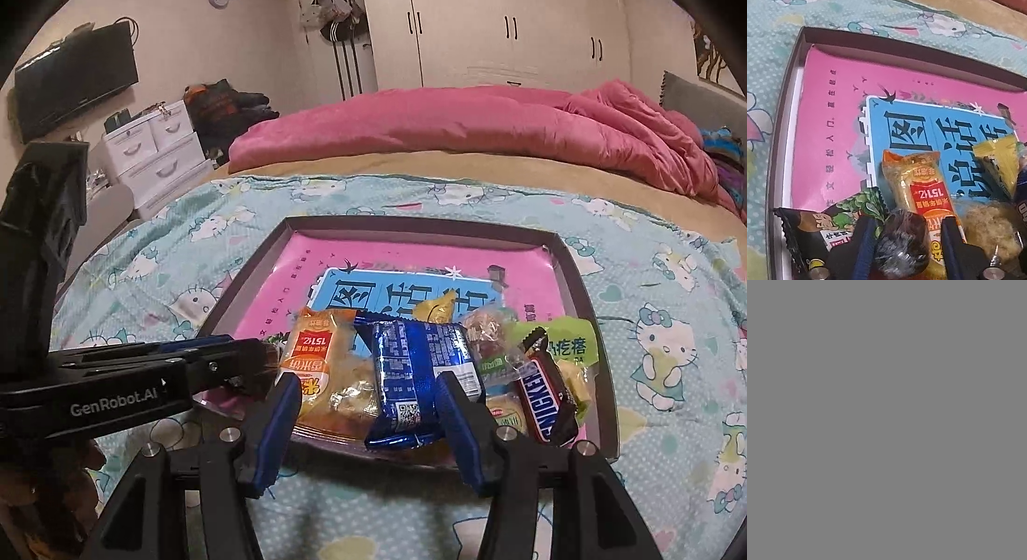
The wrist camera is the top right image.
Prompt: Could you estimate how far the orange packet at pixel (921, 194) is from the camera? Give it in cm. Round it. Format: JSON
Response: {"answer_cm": 16}

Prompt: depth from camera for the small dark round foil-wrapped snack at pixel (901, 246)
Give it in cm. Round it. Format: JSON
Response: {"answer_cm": 12}

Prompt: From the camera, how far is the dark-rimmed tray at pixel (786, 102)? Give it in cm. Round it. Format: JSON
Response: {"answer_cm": 18}

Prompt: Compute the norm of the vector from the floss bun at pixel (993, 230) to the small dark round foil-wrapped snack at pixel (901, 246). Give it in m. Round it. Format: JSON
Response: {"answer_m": 0.07}

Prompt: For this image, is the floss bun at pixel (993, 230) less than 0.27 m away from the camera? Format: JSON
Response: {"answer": true}

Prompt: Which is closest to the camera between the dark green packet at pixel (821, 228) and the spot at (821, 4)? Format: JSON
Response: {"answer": "dark green packet at pixel (821, 228)"}

